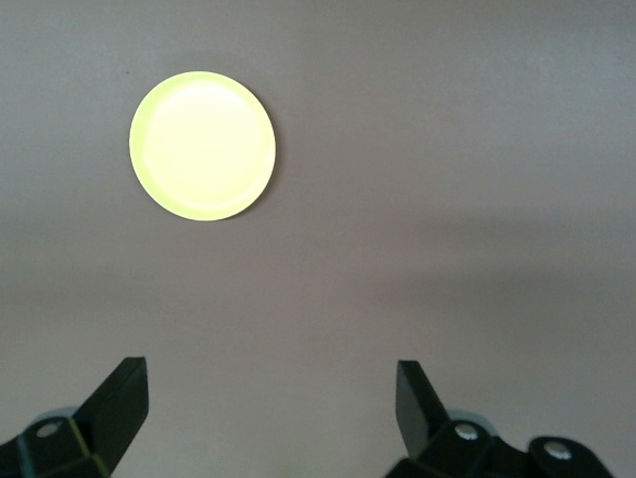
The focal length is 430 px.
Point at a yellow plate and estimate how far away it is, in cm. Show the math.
Pixel: (200, 135)
Edge pixels: (149, 92), (255, 199)
Span in pixels = √((255 − 149)² + (199 − 92)²) = 151 px
Physical span ≈ 18.2 cm
Distance from the camera = focal length × physical span ÷ span in pixels = 430 × 18.2 ÷ 151 = 51.8 cm
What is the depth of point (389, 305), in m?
0.567
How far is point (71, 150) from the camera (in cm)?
54.7
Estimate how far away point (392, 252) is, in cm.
55.3
